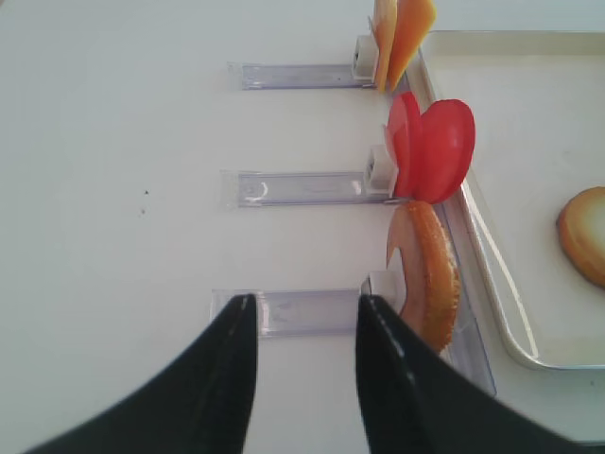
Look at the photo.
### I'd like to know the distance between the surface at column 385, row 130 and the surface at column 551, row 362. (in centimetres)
19.6 centimetres.

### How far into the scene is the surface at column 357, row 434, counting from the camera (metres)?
0.280 metres.

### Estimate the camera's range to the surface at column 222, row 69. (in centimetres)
47.8 centimetres.

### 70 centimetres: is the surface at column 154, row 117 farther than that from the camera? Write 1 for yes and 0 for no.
0

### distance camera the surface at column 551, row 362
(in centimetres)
29.1 centimetres.

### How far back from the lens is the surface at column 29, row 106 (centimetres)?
45.2 centimetres.

